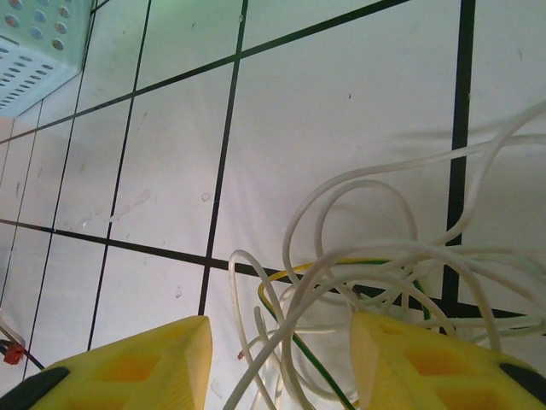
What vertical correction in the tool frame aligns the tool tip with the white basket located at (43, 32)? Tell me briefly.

Should be 7.9 centimeters up.

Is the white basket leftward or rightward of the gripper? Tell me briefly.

It's left for the white basket.

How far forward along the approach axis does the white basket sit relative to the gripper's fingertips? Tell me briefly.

Around 23.4 centimeters to go.

